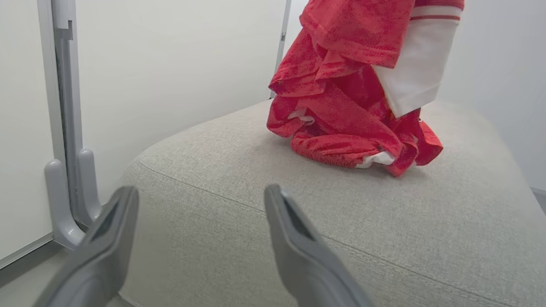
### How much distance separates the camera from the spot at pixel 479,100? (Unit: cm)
129.2 cm

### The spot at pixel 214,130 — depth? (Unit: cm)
54.0 cm

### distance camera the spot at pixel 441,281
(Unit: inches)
12.4 in

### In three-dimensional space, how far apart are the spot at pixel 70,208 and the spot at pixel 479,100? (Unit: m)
1.345 m

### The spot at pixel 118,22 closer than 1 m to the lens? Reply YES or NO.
YES

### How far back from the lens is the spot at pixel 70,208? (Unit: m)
0.680 m

